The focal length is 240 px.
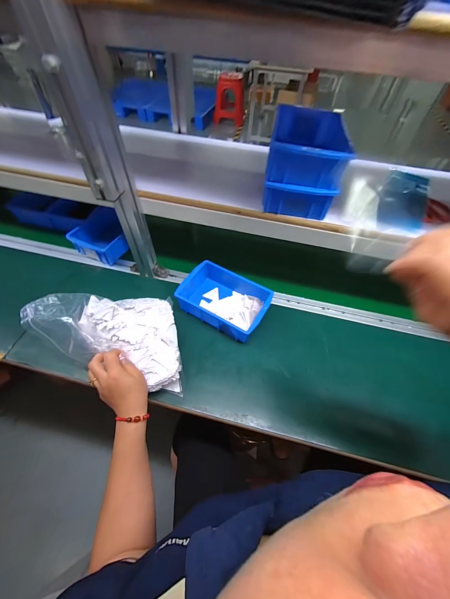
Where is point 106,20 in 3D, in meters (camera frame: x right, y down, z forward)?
(-0.163, -0.385, 0.337)

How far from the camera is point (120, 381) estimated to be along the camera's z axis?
1.379ft

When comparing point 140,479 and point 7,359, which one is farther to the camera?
point 7,359

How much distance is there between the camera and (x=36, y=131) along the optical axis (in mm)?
695

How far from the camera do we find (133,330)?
1.577 feet

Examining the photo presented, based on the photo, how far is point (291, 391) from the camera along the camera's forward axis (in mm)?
513

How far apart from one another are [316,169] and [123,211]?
387mm

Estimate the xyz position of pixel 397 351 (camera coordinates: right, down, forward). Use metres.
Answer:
(0.365, 0.111, 0.519)

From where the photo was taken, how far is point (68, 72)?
31.2 centimetres

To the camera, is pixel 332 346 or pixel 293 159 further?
pixel 332 346

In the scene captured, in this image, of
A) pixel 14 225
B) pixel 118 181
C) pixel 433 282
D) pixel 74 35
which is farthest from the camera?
pixel 14 225

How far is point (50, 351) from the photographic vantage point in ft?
1.64

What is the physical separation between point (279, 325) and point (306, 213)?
266 millimetres

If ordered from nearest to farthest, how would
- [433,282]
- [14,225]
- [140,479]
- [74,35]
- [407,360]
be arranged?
[433,282] < [74,35] < [140,479] < [407,360] < [14,225]

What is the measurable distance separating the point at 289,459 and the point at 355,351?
55.1 cm

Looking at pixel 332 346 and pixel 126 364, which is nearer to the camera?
pixel 126 364

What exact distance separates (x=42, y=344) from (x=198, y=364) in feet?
1.05

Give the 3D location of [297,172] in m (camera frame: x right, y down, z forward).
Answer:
(0.122, -0.215, 0.413)

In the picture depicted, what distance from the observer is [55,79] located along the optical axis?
1.037ft

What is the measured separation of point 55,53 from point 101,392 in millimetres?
482

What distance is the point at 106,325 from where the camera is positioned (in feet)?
1.61

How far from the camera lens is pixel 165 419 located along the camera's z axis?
2.489 feet

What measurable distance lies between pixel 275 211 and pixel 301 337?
0.969ft
